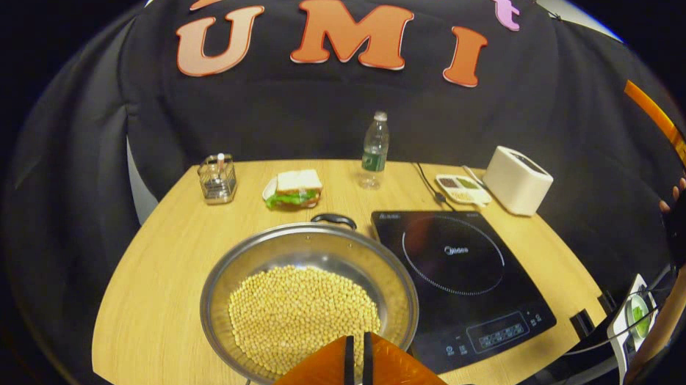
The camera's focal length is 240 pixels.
**Question:** What depth would a depth sensor at the camera report for the spot at pixel (506, 207)?
**Answer:** That's 46.6 centimeters.

**Question:** I want to know how far the spot at pixel (246, 232) is from the camera.
**Answer:** Depth: 38.0 centimeters.

**Question:** So how far is the spot at pixel (460, 65) from the spot at pixel (371, 276)?
**Answer:** Around 70.5 centimeters, point to point.

**Question:** Do you think the spot at pixel (460, 65) or the spot at pixel (371, 276) is closer to the camera?
**Answer:** Pretty sure it's the spot at pixel (371, 276).

**Question:** The spot at pixel (416, 158) — depth?
**Answer:** 72.4 centimeters or so.

**Question:** Which one is farther, camera-wise: the spot at pixel (333, 325) or the spot at pixel (414, 314)?
**Answer:** The spot at pixel (333, 325).

